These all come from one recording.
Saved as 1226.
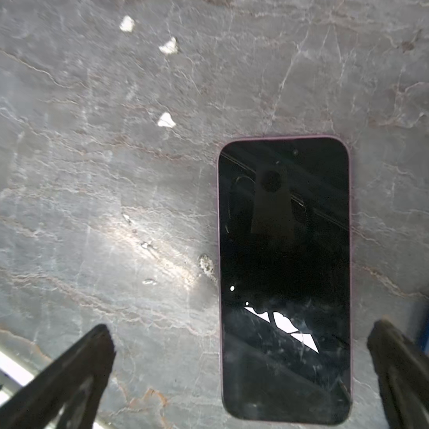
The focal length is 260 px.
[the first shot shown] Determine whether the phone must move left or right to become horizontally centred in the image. Left.
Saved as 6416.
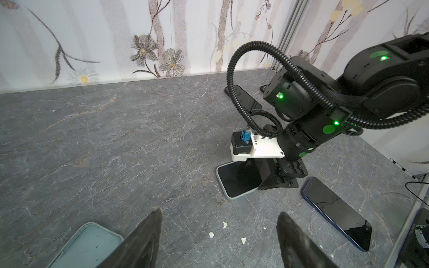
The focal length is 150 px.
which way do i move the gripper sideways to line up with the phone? Right.
